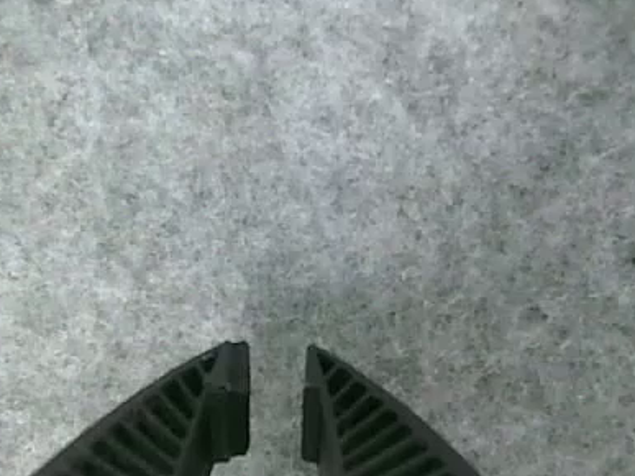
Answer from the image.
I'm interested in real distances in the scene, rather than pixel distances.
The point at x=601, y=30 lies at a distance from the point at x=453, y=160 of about 4 centimeters.
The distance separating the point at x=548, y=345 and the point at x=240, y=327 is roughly 6 centimeters.
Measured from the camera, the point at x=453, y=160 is 14 centimeters away.
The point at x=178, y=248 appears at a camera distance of 14 centimeters.
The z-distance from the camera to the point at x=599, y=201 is 14 centimeters.
